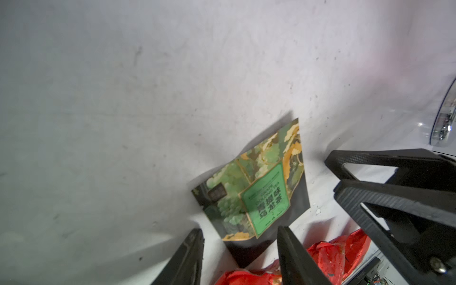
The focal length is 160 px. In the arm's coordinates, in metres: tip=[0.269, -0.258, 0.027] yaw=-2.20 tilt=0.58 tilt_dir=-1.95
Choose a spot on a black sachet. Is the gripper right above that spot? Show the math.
Black sachet: at (254, 197)
Spot straight below the gripper: (228, 223)
Error right in the image ≈ 0.020 m
Error up in the image ≈ 0.011 m
Image right, in the arm's axes = (cos(yaw), sin(yaw)) = (cos(-2.20), sin(-2.20)) = (-0.589, -0.808)
Image up, in the arm's axes = (-sin(yaw), cos(yaw)) = (0.808, -0.589)
Move = error right × image right + error up × image up = 0.020 × (-0.589, -0.808) + 0.011 × (0.808, -0.589) = (-0.003, -0.023) m
Target = tip + move = (0.269, -0.258) + (-0.003, -0.023) = (0.266, -0.281) m
Distance to move = √((-0.003)² + (-0.023)²) = 0.023 m
Lined up (within 0.02 m)? 0.023 ≥ 0.02, so no
